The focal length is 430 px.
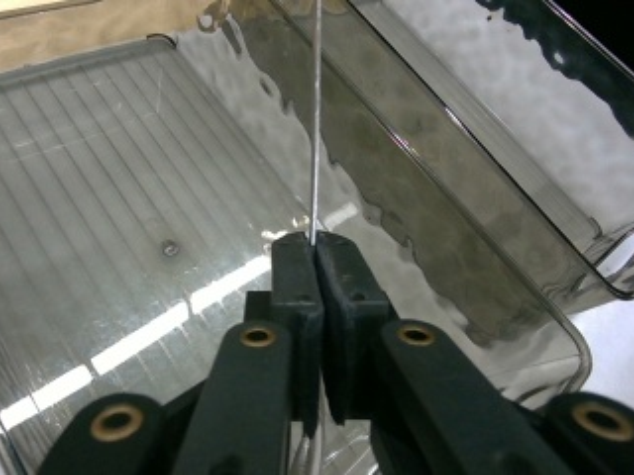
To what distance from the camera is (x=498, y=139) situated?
1.053 ft

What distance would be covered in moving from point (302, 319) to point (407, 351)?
0.020m

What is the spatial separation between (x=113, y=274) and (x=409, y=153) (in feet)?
0.433

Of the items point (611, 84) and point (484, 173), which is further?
point (611, 84)

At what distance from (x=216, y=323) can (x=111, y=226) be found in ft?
0.215

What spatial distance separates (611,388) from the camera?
0.821 ft

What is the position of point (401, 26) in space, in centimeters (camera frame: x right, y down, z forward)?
(6.6, -16.9, 35.0)

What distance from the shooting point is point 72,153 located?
197 mm

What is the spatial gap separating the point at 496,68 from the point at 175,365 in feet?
0.955

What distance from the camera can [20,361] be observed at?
15.0 centimetres

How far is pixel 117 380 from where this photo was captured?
0.525ft

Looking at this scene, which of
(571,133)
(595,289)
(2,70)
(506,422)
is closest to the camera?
(506,422)

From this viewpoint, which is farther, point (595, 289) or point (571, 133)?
point (571, 133)

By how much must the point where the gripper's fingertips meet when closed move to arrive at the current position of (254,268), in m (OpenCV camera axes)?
(-0.029, 0.007, 0.090)

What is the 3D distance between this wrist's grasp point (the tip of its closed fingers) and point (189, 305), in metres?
0.091

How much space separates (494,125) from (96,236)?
28.2 centimetres

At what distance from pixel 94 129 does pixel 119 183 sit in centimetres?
3.5

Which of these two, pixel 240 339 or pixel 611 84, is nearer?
pixel 240 339

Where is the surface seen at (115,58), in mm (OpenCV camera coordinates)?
(-114, -102, 233)

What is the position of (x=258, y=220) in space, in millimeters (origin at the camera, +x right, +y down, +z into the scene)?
(-30, -9, 217)

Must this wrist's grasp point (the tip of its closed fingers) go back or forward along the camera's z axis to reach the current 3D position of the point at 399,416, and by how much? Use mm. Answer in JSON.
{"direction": "back", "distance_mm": 48}

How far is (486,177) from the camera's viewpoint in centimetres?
18.7

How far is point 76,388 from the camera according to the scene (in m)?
0.154

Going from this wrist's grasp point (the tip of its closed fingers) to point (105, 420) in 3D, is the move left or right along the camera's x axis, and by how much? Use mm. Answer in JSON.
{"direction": "left", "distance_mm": 26}

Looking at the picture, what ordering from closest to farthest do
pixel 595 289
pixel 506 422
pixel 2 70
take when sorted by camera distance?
1. pixel 506 422
2. pixel 595 289
3. pixel 2 70

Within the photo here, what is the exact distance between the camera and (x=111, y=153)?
20.5cm

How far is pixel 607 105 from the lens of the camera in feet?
0.919
